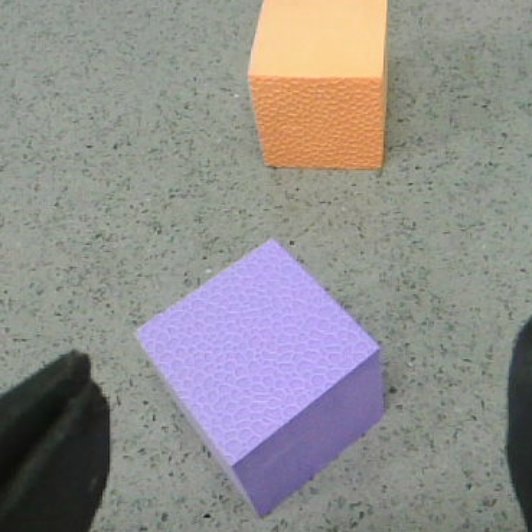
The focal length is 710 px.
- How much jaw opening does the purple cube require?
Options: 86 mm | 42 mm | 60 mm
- 60 mm
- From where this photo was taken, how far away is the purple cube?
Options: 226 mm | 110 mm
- 226 mm
